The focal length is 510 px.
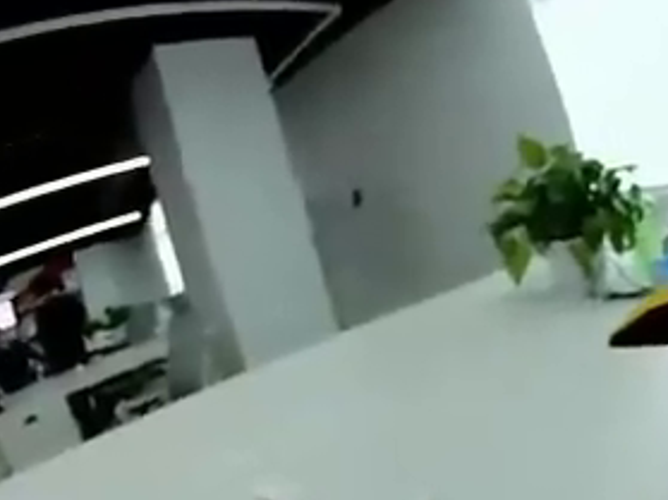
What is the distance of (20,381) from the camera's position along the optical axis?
359.8cm

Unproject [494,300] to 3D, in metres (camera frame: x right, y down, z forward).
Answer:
(0.405, 0.117, 1.242)

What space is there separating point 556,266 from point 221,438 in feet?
2.685

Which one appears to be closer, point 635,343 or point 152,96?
point 635,343

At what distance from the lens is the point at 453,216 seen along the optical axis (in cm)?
318.9

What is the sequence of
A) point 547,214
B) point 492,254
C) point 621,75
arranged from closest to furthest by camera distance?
point 547,214, point 621,75, point 492,254

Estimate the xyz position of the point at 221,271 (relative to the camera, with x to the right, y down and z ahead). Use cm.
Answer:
(-66.6, 11.4, 298.2)

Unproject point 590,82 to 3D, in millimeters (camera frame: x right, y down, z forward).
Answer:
(1266, -927, 2276)

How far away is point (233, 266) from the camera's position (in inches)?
119.24

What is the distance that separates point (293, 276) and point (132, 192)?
3041 mm

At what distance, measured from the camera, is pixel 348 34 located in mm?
3667

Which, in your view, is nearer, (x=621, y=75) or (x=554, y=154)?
(x=554, y=154)

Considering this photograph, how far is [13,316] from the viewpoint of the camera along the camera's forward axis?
4399 millimetres

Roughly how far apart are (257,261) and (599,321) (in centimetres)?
248.9

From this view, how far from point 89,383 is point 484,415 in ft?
7.418

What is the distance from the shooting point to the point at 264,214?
319.9 cm

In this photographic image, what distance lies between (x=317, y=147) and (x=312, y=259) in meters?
1.251

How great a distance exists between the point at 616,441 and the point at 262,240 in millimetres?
2854

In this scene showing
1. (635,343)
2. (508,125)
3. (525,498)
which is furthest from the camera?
(508,125)

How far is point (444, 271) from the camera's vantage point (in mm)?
3335

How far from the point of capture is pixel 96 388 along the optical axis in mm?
2382

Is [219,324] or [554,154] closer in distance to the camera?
[554,154]

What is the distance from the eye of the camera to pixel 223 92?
3.193 m
